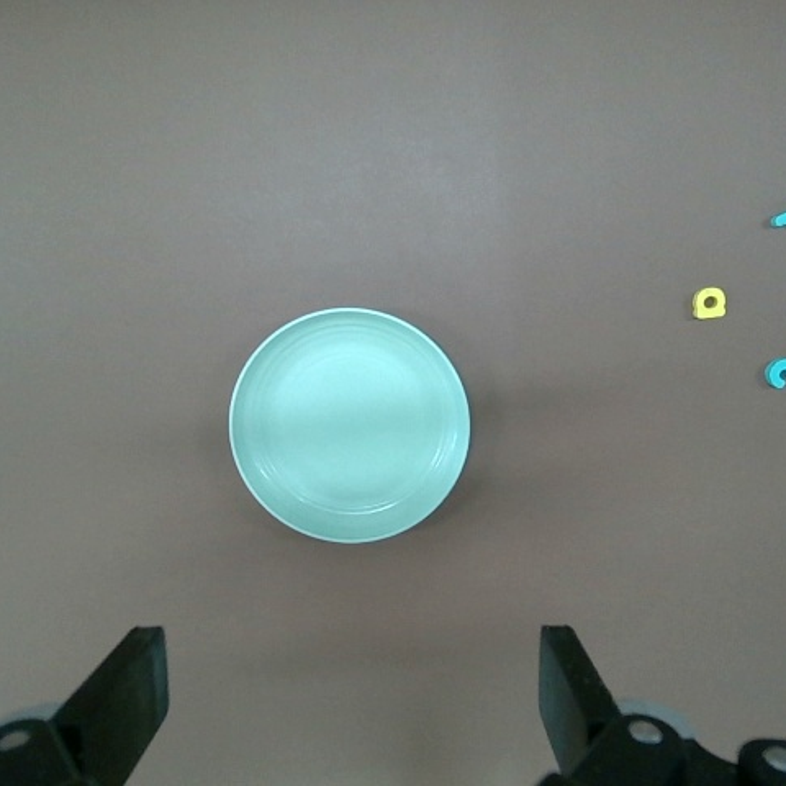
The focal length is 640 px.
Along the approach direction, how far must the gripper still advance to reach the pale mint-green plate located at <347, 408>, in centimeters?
37.7 cm.
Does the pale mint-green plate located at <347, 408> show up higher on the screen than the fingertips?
Yes.
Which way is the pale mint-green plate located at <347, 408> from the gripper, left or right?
Left.
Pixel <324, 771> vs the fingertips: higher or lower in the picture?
Lower.
